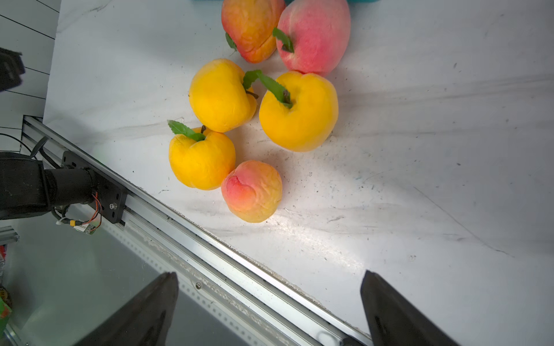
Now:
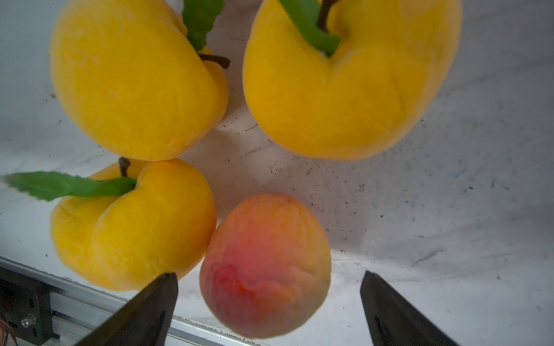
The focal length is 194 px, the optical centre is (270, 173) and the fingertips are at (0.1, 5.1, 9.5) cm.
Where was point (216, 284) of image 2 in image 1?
[229, 181]
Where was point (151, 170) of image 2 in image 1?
[213, 134]
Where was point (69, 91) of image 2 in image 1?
[196, 95]
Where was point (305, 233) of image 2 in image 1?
[270, 177]
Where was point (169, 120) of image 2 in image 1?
[228, 116]
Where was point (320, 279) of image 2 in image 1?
[272, 195]
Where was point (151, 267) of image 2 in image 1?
[204, 172]
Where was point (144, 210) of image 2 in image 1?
[208, 148]
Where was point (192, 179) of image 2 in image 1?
[228, 144]
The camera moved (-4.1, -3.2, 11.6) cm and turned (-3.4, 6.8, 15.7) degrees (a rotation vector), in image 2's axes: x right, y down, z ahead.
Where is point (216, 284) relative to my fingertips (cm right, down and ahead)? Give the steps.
Match in image 1: (229, 181)
Lens distortion: small
Corrected for the turn = (229, 181) rotated by (3.4, -6.8, -15.7) degrees = (207, 184)
Disparity in y = 184 − 284 = -100 px
Pixels from centre = 184 − 173 = 11 px
Depth = (focal length × move down − pixels from centre × move ahead) ÷ disparity = (194 × (-3.2) − 11 × 11.6) ÷ (-100) = (-620.8 − 127.6) ÷ (-100) = -748.4 ÷ (-100) = 7.5 cm
Right of the camera ≈ -2.1 cm
Down from the camera ≈ 4.0 cm
Offset = (right, down, depth) − fingertips = (-2.1, 4.0, 7.5) − (0.1, 5.1, 9.5) = (-2.2, -1.1, -2.0) cm
Would the fingertips close on that exact spot? no
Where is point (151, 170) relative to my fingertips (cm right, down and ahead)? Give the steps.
Match in image 1: (213, 134)
Lens distortion: small, but non-square pixels can throw off triangulation
Depth by eye ≈ 10.2 cm
Right of the camera = (x − centre x) × depth ÷ focal length = (151 − 270) × 10.2 ÷ 194 = -6.3 cm
Down from the camera = (y − centre y) × depth ÷ focal length = (170 − 173) × 10.2 ÷ 194 = -0.2 cm
Offset = (right, down, depth) − fingertips = (-6.3, -0.2, 10.2) − (0.1, 5.1, 9.5) = (-6.4, -5.3, 0.7) cm
Would the fingertips close on that exact spot? no
